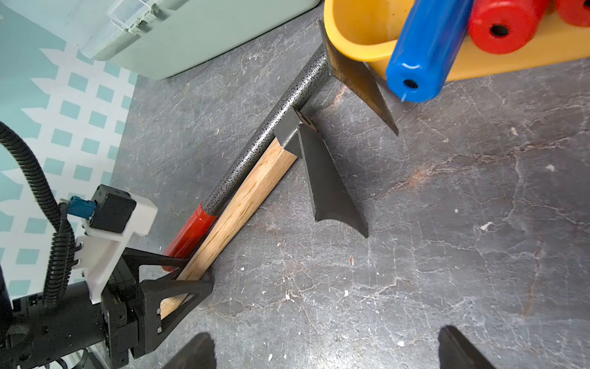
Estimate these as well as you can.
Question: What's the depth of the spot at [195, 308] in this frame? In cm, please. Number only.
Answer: 32.5

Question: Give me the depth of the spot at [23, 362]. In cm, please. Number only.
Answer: 24.0

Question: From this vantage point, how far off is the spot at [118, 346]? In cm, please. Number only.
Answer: 26.4

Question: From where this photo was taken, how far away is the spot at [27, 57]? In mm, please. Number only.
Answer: 616

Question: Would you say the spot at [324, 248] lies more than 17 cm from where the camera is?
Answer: Yep

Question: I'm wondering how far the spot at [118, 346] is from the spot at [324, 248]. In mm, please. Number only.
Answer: 205

